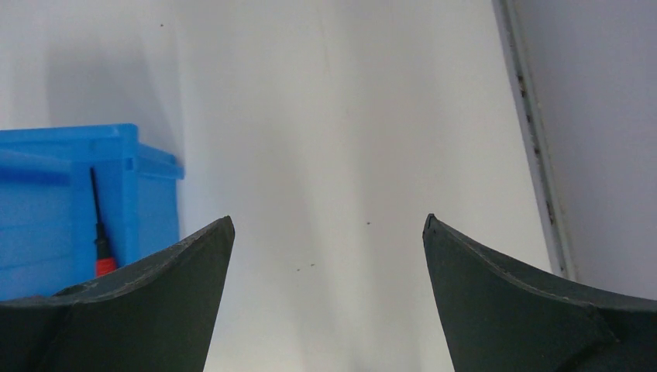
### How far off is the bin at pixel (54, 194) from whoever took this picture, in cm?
About 37.4 centimeters.

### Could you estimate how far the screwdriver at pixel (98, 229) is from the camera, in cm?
About 39.5 centimeters.

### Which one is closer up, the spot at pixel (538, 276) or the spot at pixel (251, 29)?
The spot at pixel (538, 276).

